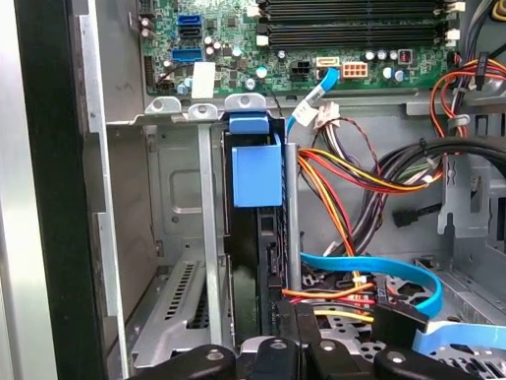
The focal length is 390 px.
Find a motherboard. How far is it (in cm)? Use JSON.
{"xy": [278, 6], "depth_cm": 28.5}
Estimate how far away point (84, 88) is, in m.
0.148
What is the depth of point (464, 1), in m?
0.280
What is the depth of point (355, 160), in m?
0.288
